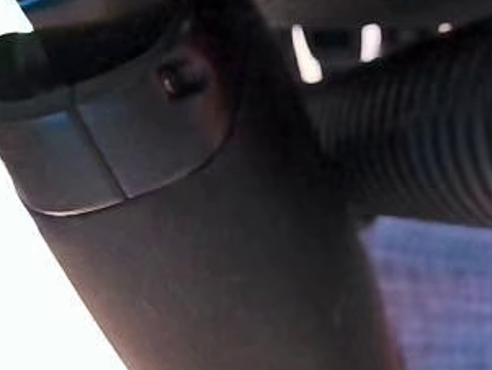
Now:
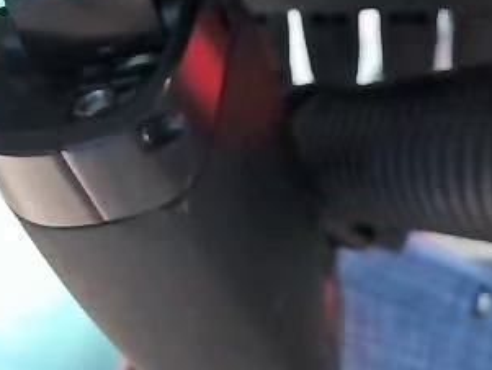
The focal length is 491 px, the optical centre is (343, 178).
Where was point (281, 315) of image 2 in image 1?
on the gripper
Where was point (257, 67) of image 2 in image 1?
moved
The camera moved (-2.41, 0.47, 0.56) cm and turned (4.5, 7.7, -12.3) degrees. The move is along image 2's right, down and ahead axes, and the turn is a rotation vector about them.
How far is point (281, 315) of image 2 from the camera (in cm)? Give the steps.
Same point in image 1: it moves with the camera, so can't triangulate
Depth by eye ≈ 7.9 cm
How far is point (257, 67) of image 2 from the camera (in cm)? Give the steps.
Same point in image 1: it moved, so can't triangulate
Depth by eye ≈ 6.9 cm
